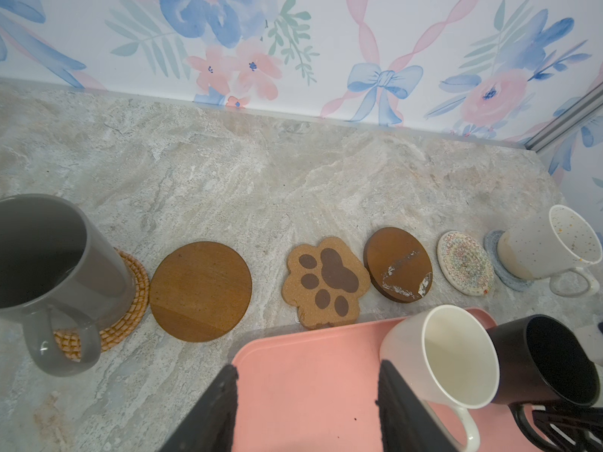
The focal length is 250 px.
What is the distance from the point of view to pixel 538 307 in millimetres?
397

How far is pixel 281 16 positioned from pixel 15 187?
38.5 cm

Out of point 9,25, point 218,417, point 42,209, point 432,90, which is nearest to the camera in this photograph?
point 218,417

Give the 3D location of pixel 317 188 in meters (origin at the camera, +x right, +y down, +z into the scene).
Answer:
(0.025, -0.054, 0.397)

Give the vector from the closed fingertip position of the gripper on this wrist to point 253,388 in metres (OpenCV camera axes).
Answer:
(-0.050, 0.106, 0.166)

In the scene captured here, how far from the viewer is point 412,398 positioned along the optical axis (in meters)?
0.074

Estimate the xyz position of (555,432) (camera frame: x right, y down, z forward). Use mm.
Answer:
(264, 200, 256)

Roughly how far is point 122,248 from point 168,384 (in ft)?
0.487

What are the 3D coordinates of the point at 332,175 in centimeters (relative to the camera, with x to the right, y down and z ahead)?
(5.0, -7.7, 41.6)

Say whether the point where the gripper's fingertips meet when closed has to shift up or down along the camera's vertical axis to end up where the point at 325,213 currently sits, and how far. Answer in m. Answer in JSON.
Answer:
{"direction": "up", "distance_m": 0.069}

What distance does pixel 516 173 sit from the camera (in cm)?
55.2

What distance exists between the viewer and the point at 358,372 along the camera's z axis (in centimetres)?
29.2

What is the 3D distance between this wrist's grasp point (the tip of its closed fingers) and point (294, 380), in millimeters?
207

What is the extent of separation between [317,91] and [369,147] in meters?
0.133

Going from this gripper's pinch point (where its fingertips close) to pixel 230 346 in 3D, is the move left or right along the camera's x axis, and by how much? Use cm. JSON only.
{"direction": "left", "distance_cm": 7.8}

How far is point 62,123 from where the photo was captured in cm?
34.3

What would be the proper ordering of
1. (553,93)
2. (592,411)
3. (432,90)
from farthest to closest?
(553,93) → (432,90) → (592,411)

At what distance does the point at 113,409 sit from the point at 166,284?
11.1 centimetres

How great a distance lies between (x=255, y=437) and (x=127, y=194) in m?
0.298

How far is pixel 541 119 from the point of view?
60.1cm

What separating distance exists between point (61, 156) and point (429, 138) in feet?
2.010

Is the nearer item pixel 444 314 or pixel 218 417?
pixel 218 417

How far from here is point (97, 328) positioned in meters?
0.225

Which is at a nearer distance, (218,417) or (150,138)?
(218,417)

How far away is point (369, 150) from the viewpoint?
1.527ft

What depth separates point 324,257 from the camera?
34.2 centimetres

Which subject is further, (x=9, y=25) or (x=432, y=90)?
(x=432, y=90)
